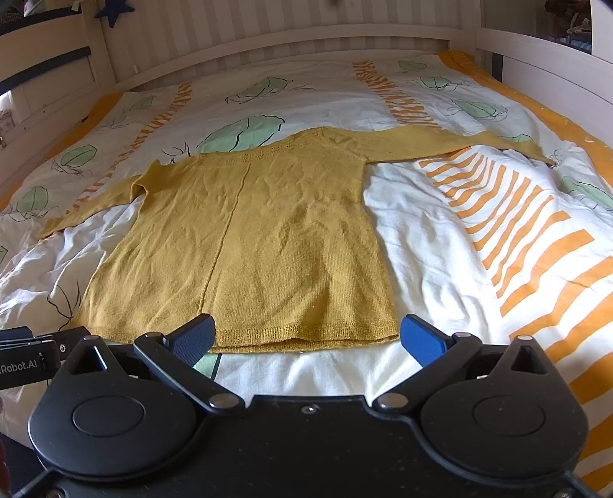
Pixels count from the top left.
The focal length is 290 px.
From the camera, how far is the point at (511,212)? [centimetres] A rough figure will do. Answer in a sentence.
The estimated depth of the point at (511,212) from the camera is 23 centimeters.
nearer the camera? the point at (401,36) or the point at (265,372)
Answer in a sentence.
Comparing how far the point at (401,36) and the point at (265,372) are from the camera, the nearer is the point at (265,372).
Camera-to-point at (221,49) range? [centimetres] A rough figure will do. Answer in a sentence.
The point at (221,49) appears at a camera distance of 103 centimeters.
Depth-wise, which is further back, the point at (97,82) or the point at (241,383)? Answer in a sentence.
Of the point at (97,82) and the point at (241,383), the more distant from the viewpoint is the point at (97,82).
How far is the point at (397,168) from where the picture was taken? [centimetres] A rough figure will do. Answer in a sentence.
The point at (397,168) is at a depth of 41 centimeters.
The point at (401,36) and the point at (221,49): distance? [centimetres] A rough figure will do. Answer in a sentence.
distance from the point at (401,36) to the point at (221,49) is roughly 83 centimeters
